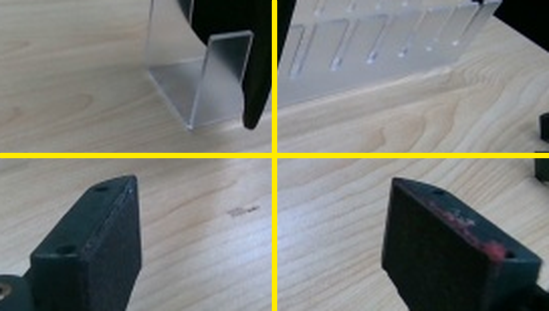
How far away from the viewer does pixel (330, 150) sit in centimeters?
approx. 30.1 cm
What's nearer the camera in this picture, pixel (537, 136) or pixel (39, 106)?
pixel (39, 106)
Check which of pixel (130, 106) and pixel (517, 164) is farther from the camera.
pixel (517, 164)
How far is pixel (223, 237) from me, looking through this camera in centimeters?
approx. 22.4 cm
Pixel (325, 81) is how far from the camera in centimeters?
approx. 32.4 cm
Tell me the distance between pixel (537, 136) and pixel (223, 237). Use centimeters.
approx. 31.2 cm
